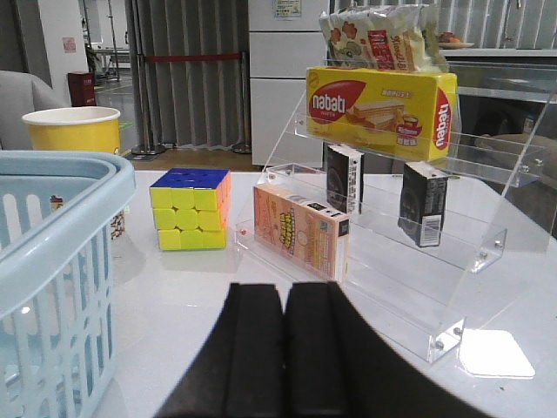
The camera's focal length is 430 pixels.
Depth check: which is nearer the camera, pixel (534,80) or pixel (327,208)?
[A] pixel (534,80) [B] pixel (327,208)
A

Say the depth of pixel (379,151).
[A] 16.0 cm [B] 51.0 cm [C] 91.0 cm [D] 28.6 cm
B

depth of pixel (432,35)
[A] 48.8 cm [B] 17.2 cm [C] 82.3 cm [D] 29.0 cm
A

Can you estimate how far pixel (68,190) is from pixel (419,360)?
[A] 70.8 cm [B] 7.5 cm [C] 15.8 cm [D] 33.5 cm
D

